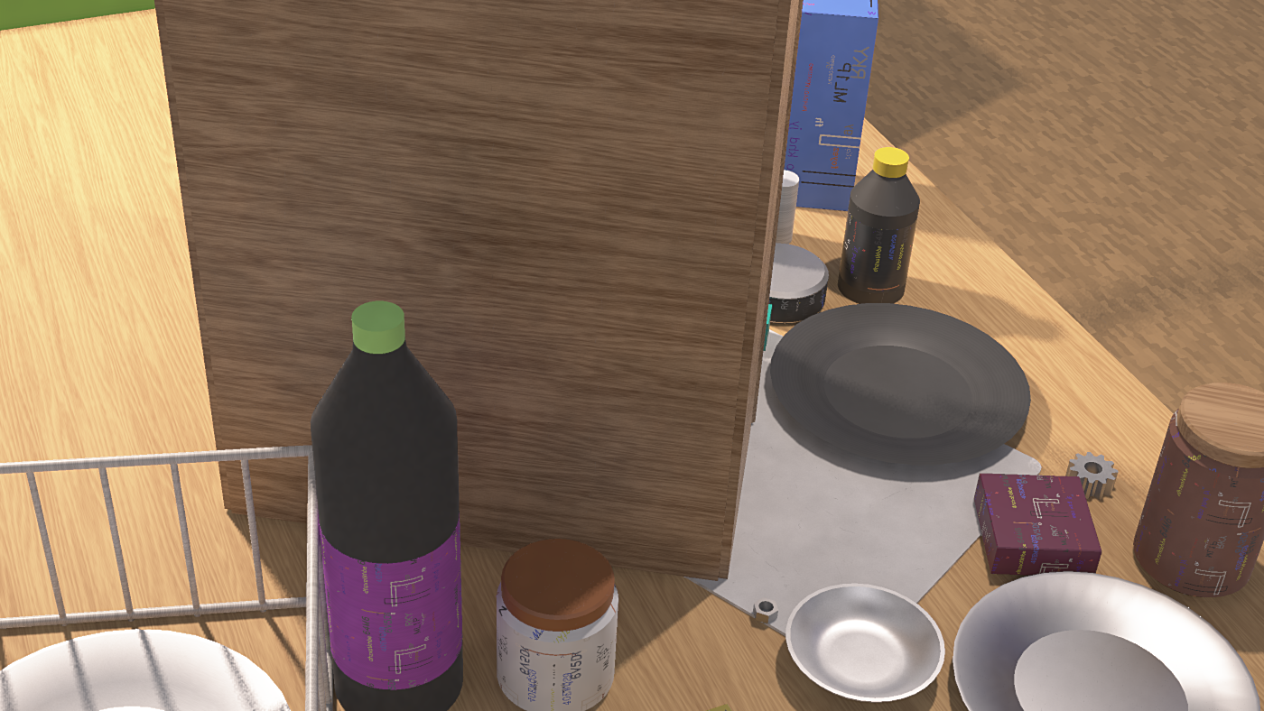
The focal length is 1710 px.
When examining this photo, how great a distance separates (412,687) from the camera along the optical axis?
1120 mm

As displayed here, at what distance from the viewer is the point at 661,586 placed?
1259 millimetres

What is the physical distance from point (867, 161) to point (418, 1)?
2.710 ft

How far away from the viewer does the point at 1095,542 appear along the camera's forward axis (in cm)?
127.1

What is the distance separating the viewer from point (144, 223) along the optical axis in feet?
5.269

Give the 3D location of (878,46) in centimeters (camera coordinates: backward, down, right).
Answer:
(-374.0, -67.6, 54.0)

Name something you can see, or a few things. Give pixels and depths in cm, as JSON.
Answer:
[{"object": "box", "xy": [1036, 524], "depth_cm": 128.4}, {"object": "bottle", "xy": [389, 523], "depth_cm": 102.8}]

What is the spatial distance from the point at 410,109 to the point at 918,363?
23.21 inches

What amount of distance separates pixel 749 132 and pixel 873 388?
46.4cm

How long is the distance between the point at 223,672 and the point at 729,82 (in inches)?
20.46

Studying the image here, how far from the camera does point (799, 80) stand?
1.594 m

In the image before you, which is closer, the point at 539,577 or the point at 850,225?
the point at 539,577

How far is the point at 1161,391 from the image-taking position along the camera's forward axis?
110.71 inches

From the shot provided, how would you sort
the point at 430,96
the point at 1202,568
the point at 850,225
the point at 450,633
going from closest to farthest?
the point at 430,96
the point at 450,633
the point at 1202,568
the point at 850,225

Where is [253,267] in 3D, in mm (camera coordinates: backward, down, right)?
(-1151, -59, -255)

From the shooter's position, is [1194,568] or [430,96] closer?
[430,96]

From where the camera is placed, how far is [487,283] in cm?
113.0

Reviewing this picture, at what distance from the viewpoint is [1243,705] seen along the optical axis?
1171 mm
